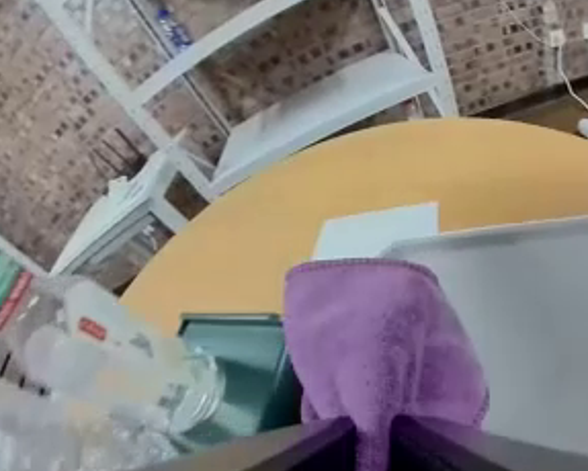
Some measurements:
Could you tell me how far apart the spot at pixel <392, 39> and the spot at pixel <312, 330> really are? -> The distance from the spot at pixel <392, 39> to the spot at pixel <312, 330> is 60.3 in.
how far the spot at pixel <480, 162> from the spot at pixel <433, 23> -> The vector from the spot at pixel <480, 162> to the spot at pixel <433, 23> has a length of 29.9 in.
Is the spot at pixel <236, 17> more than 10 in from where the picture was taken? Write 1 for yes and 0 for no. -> 1
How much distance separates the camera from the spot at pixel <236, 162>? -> The distance from the camera to the spot at pixel <236, 162> is 47.6 in.
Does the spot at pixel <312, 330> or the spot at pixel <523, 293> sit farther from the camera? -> Comparing the spot at pixel <523, 293> and the spot at pixel <312, 330>, the more distant object is the spot at pixel <523, 293>.
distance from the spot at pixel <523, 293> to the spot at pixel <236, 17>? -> A straight line from the spot at pixel <523, 293> to the spot at pixel <236, 17> would be 39.8 in long.
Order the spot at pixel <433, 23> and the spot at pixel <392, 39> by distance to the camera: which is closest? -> Out of the spot at pixel <433, 23> and the spot at pixel <392, 39>, closest to the camera is the spot at pixel <433, 23>.
